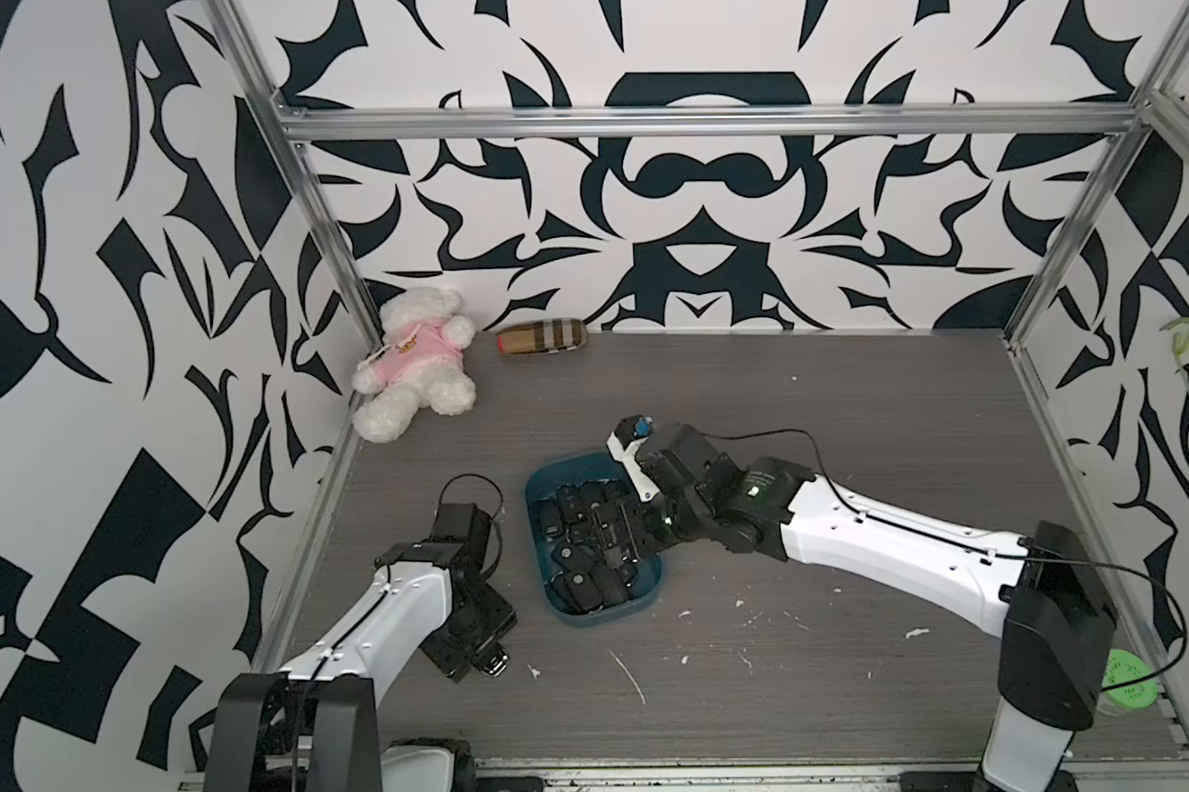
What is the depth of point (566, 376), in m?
1.18
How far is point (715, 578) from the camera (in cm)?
93.2
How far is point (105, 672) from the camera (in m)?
0.68
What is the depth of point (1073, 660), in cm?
45.9
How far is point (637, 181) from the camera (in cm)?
103.9
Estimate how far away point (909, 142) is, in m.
0.99
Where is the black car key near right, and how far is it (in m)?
(572, 559), 0.936 m
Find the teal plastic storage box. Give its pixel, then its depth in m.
(548, 474), 0.967 m
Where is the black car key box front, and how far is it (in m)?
(571, 591), 0.891 m
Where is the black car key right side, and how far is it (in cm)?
(635, 544), 69.9 cm
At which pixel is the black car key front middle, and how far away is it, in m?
(552, 519), 0.962 m
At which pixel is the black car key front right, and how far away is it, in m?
(613, 583), 0.907 m
